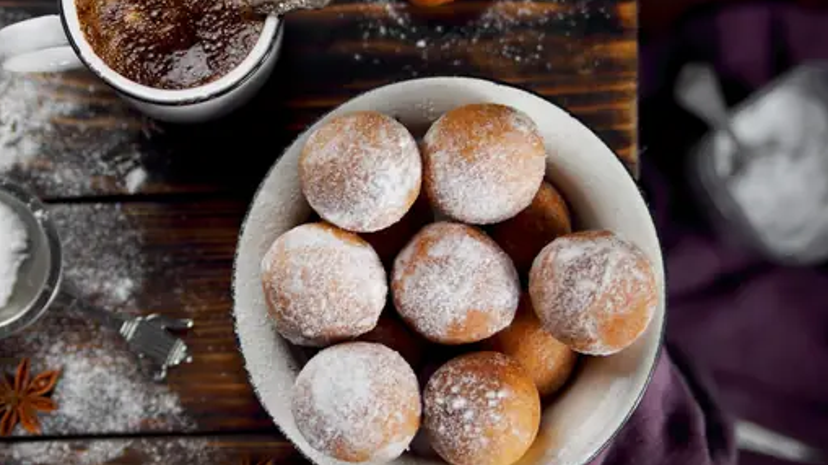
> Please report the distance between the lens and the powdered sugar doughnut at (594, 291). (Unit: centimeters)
The depth is 57.3 cm.
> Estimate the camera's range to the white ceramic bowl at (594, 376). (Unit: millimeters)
It's about 611 mm away.
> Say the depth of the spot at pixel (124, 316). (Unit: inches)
I'd say 26.9 in.
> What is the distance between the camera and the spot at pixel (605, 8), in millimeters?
About 691 mm from the camera.
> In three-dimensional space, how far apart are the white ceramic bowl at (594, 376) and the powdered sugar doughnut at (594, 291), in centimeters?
Roughly 5.2 cm.
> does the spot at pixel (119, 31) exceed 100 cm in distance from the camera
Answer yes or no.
no
